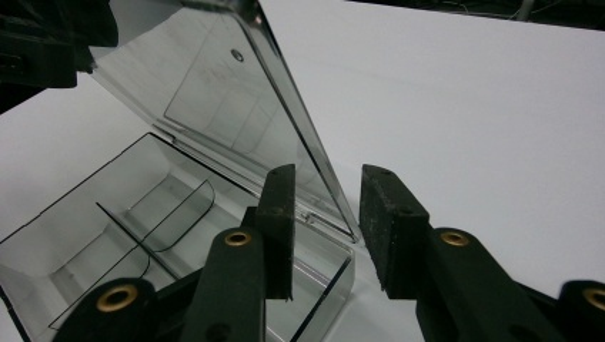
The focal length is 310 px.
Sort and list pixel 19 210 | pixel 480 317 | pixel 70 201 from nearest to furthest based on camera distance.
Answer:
pixel 480 317 < pixel 70 201 < pixel 19 210

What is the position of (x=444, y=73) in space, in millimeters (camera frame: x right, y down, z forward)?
(137, -94, 296)

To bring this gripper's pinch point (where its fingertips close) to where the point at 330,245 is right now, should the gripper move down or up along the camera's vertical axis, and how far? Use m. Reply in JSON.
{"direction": "down", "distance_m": 0.032}

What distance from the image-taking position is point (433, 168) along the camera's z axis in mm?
226

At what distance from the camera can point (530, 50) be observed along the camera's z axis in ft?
0.976

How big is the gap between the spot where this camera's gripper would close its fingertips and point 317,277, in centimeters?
9.5

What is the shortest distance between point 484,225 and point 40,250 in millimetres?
288

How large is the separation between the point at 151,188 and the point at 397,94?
23.1 centimetres

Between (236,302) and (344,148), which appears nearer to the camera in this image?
(236,302)

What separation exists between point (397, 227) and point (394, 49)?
313 mm

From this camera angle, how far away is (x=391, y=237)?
0.073 metres

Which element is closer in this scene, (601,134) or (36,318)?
(36,318)

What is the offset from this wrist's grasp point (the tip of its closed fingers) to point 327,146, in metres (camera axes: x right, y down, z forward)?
(0.012, -0.027, 0.147)

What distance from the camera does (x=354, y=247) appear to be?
19.7 cm

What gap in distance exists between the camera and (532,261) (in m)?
0.174

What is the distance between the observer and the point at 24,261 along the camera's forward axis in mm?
200

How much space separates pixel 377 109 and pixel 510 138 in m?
0.105

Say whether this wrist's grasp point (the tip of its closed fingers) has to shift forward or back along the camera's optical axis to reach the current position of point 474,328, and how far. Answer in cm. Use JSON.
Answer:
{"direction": "back", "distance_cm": 6.5}

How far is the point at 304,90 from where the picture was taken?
1.030 ft

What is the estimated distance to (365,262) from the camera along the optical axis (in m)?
0.189

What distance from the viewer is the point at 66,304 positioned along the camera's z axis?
201 mm

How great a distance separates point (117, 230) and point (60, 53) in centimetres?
13.2

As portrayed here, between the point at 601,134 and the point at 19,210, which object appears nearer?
the point at 601,134

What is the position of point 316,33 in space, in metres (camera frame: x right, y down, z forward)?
(0.018, -0.173, 0.388)

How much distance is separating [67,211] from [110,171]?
0.037 m

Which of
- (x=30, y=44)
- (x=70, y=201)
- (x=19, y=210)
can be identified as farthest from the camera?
(x=19, y=210)

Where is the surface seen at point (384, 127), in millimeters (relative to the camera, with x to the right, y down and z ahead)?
(70, -36, 261)
